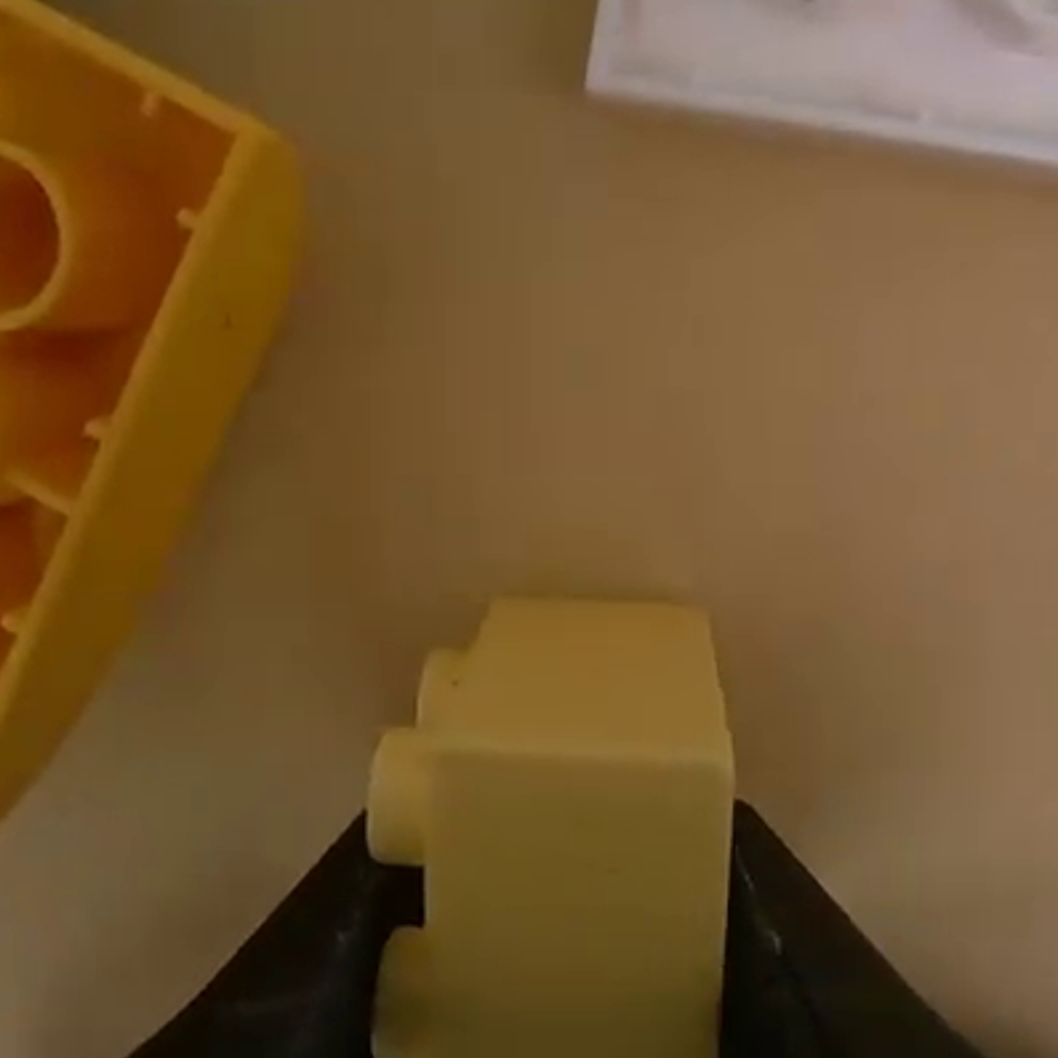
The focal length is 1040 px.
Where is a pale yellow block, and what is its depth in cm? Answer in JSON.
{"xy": [555, 787], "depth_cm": 6.7}
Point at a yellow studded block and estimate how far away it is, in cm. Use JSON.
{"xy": [9, 275], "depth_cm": 7.8}
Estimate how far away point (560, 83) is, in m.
0.088
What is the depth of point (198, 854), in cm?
10.6
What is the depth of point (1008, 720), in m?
0.094
